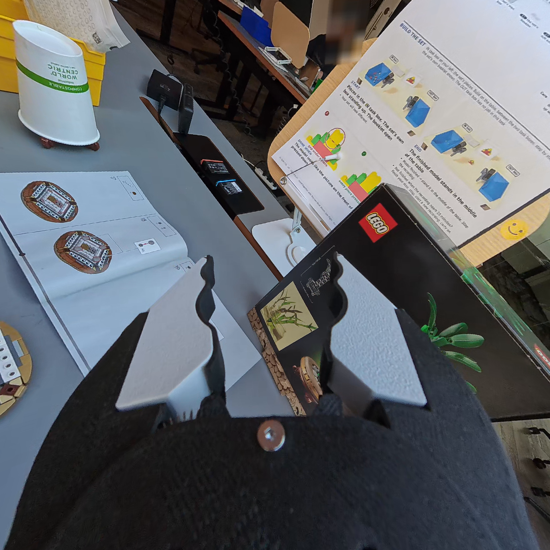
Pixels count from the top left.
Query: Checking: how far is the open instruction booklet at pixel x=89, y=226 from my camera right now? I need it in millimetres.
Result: Around 310 millimetres
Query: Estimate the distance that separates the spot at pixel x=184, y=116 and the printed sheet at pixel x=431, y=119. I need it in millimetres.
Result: Around 479 millimetres
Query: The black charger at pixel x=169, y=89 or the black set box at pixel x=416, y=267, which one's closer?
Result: The black set box
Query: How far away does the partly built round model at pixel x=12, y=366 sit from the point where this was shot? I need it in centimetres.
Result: Around 19.7 centimetres
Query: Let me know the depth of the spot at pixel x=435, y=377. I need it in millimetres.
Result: Around 66 millimetres
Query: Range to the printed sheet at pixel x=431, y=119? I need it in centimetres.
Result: Around 29.6 centimetres
